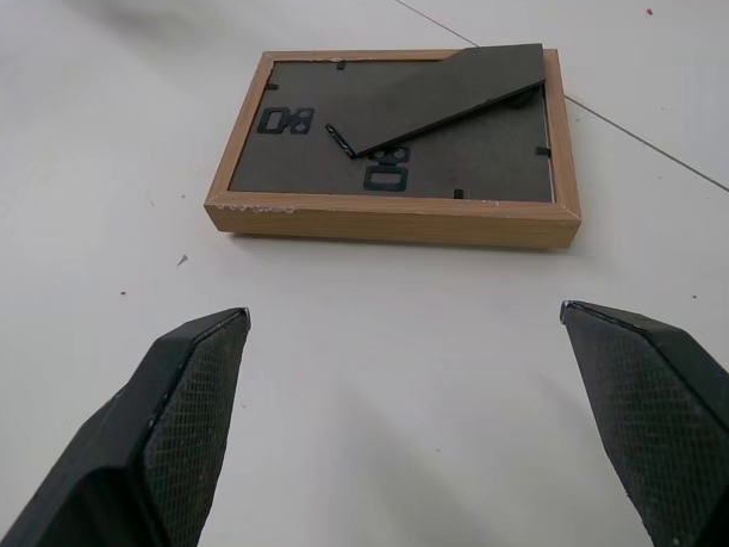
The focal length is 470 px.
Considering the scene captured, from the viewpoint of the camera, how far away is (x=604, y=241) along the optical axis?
0.203m

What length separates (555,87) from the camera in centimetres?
22.3

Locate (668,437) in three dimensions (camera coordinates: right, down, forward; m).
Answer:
(0.044, 0.024, 0.068)

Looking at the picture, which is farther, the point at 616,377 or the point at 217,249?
the point at 217,249

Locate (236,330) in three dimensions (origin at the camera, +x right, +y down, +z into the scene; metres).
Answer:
(-0.026, 0.012, 0.095)

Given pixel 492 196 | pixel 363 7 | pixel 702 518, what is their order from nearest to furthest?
pixel 702 518 → pixel 492 196 → pixel 363 7

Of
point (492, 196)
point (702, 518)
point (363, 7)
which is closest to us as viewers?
point (702, 518)

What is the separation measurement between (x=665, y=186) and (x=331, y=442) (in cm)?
18.6

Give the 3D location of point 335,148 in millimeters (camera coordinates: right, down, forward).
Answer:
(-14, -58, 220)

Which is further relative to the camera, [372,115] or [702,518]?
[372,115]

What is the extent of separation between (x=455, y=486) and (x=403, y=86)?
0.182 metres

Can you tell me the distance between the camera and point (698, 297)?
184 millimetres

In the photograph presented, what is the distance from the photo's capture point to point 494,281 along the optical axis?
0.198 m

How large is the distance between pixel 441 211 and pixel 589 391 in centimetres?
11.2

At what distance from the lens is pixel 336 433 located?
0.168 metres

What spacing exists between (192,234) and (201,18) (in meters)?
0.186

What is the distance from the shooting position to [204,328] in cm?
8.3

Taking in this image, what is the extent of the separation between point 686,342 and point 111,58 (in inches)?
14.13

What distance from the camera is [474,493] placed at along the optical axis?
15.1cm

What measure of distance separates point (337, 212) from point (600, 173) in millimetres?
126

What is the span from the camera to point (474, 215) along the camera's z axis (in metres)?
0.191

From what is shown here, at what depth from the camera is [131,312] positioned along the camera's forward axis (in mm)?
208
